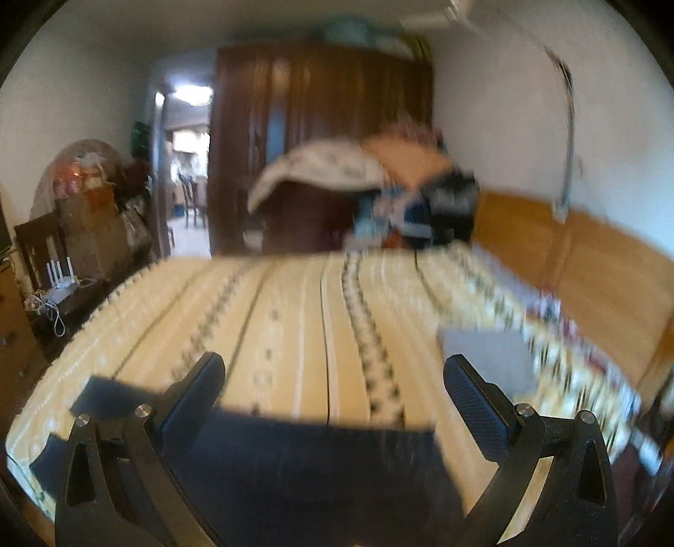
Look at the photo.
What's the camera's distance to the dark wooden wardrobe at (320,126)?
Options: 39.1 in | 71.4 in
71.4 in
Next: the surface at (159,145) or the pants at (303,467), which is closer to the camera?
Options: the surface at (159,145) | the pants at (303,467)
the pants at (303,467)
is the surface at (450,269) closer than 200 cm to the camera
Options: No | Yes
Yes
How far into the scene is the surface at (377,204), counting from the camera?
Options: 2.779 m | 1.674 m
1.674 m
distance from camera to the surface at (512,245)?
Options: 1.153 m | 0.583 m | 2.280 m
1.153 m
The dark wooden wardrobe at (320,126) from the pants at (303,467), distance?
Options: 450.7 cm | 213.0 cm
213.0 cm
